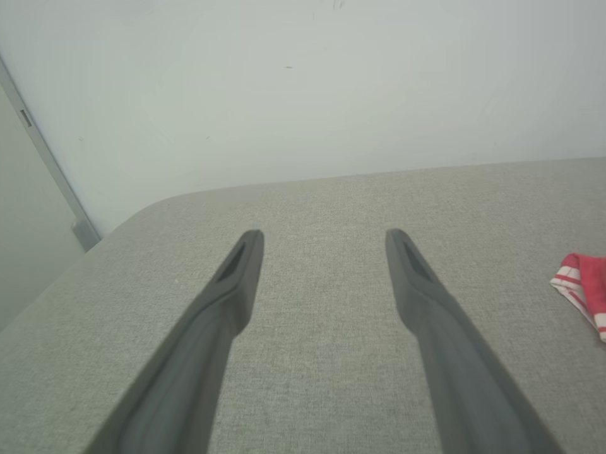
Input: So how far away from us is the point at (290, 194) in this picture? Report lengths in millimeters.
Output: 466 millimeters
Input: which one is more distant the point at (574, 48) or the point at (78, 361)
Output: the point at (574, 48)
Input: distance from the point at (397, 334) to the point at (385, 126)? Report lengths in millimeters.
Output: 517 millimeters
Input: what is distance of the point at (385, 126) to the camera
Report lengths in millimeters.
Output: 636 millimeters
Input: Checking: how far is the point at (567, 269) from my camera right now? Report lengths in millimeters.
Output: 219 millimeters
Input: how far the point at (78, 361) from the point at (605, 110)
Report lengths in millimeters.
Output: 924 millimeters
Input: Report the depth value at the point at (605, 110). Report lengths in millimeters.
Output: 544 millimeters
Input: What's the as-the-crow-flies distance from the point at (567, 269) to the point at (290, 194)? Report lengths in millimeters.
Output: 345 millimeters
